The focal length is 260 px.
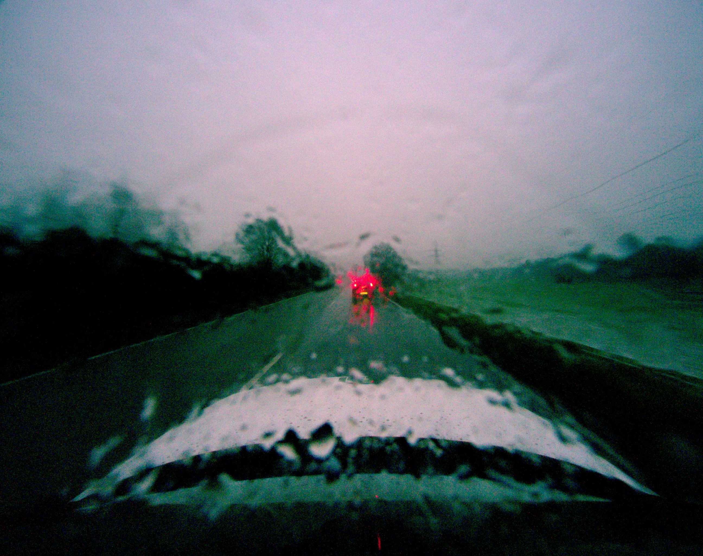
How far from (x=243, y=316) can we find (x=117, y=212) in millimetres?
10503

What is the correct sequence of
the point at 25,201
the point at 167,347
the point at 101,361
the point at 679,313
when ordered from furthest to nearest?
the point at 679,313 → the point at 25,201 → the point at 167,347 → the point at 101,361

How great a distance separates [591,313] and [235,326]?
114 ft

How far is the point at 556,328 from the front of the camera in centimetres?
2091

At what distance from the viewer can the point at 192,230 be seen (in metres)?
17.3

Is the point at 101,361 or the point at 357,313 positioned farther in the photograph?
the point at 357,313

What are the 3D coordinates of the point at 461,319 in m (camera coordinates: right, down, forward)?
(3.77, 1.54, 9.43)

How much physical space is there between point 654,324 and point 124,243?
38.3m

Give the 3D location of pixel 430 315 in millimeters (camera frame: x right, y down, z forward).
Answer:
(2859, 1470, 10090)

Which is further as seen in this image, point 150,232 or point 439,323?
point 150,232

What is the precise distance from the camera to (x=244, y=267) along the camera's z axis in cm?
2761

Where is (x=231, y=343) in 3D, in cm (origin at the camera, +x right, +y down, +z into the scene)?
(-308, 162, 647)

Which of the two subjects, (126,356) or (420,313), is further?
(420,313)

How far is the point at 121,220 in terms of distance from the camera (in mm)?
14933

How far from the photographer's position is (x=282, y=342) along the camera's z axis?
6492 millimetres

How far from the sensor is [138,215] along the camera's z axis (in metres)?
14.0

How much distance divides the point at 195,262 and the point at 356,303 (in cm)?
1122

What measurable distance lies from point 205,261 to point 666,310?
4714 cm

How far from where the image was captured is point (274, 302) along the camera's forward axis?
1747 cm

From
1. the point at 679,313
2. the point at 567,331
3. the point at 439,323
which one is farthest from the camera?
the point at 679,313

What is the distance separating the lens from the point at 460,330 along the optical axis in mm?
7267

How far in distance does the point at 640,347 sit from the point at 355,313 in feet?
55.3

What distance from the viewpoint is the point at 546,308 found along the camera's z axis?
33.1 m
